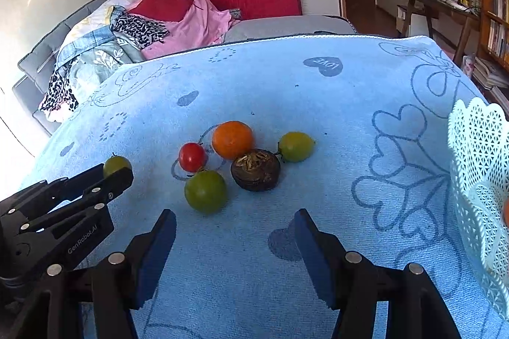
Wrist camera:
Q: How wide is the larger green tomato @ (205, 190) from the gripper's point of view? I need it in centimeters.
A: Just about 3 cm.
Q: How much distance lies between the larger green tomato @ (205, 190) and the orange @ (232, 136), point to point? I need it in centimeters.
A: Roughly 6 cm in a straight line.
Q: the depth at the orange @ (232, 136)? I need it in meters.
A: Looks like 0.20 m.
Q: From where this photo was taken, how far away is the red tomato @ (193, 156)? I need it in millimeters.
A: It's 209 mm away.
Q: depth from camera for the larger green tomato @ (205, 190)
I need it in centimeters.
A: The larger green tomato @ (205, 190) sits about 17 cm away.
